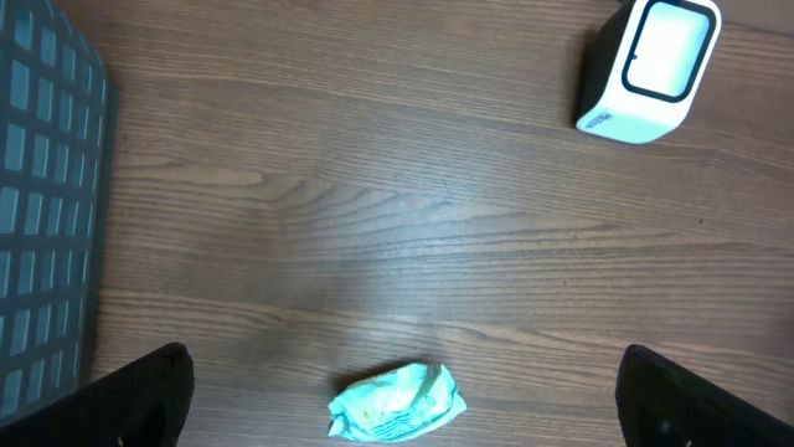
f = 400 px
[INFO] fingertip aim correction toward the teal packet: left: 0.3 centimetres, then down: 22.1 centimetres
